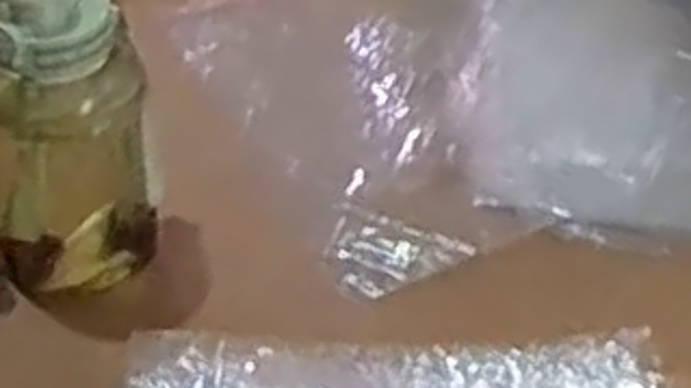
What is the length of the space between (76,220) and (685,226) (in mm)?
414

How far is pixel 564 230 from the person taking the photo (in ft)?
2.88

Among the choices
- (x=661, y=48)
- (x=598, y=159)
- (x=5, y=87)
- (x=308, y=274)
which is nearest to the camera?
(x=5, y=87)

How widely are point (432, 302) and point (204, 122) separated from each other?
0.24m

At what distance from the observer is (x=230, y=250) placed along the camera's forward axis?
860mm

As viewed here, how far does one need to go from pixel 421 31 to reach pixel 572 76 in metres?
0.14

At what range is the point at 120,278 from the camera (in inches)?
32.62

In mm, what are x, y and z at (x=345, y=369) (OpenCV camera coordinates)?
(0, 105, 752)

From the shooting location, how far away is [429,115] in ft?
3.20

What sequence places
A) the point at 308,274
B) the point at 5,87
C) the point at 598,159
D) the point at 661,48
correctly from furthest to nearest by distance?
the point at 661,48, the point at 598,159, the point at 308,274, the point at 5,87

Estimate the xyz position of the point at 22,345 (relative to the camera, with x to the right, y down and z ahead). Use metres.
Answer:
(-0.210, 0.099, 0.796)

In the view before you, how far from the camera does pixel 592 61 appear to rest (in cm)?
102.4

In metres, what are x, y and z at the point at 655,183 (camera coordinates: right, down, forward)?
(0.213, -0.007, 0.900)

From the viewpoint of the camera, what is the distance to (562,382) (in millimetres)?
749

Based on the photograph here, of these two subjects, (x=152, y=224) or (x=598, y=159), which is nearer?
(x=152, y=224)

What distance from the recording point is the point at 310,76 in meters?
1.01

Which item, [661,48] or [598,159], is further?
[661,48]

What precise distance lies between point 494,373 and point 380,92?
30.5cm

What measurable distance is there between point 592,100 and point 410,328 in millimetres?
270

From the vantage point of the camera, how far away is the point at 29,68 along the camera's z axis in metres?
0.71

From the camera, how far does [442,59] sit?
40.71 inches

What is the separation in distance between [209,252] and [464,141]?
219 millimetres

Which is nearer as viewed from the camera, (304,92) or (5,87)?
(5,87)
